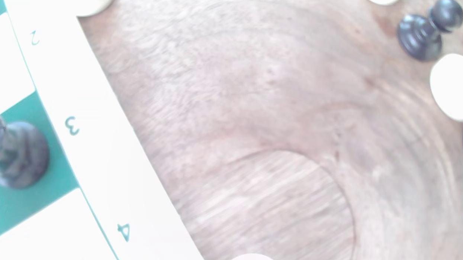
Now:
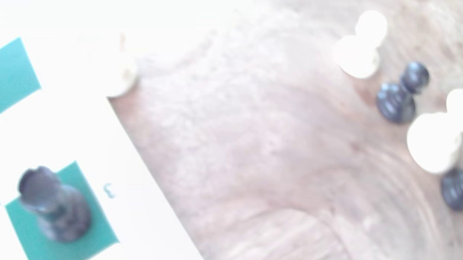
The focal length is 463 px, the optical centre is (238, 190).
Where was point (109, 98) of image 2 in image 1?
[79, 17]
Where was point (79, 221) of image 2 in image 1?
[33, 164]
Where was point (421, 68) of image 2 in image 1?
[455, 6]
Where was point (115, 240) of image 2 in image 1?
[76, 185]
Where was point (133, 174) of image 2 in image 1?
[100, 105]
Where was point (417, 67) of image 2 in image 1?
[450, 3]
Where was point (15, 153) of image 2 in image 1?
out of view
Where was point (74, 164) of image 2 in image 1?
[35, 94]
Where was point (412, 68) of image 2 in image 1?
[444, 4]
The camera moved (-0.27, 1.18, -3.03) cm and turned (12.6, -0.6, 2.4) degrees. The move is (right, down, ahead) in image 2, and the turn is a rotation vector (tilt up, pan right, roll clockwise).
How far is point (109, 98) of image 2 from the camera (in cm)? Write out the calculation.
Match in image 1: (79, 17)
Lens distortion: too large to triangulate
Depth ~ 17.9 cm
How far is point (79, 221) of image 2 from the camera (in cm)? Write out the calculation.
Match in image 1: (33, 164)
Lens distortion: too large to triangulate
Depth ~ 15.6 cm
